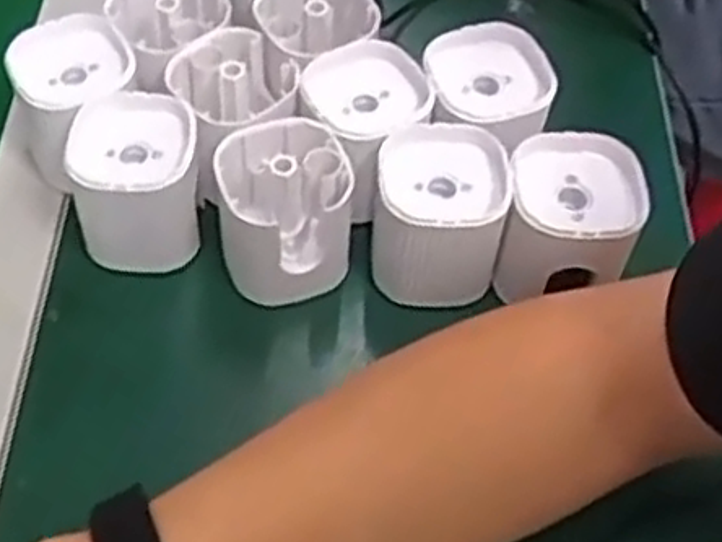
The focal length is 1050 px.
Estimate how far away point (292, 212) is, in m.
0.440
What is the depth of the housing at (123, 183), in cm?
47.4
